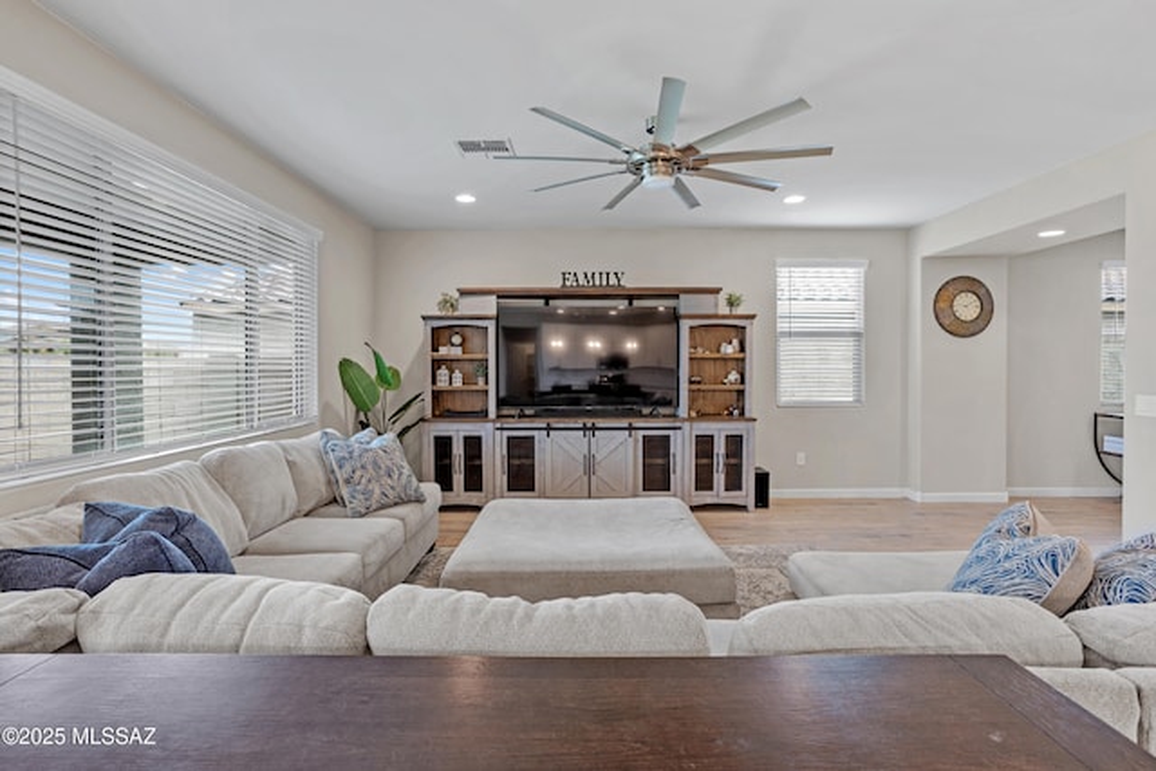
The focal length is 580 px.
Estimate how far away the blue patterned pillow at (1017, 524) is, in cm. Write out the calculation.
Edge pixels: (973, 543), (1053, 528)
True span ≈ 26.9 cm
Span in pixels = √((1053 − 973)² + (543 − 528)²) = 81 px
Depth = focal length × true span ÷ span in pixels = 580 × 26.9 ÷ 81 = 192.6 cm
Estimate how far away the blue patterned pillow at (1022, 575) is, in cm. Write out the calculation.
Edge pixels: (967, 554), (1090, 583)
True span ≈ 30.8 cm
Span in pixels = √((1090 − 967)² + (583 − 554)²) = 126 px
Depth = focal length × true span ÷ span in pixels = 580 × 30.8 ÷ 126 = 141.8 cm
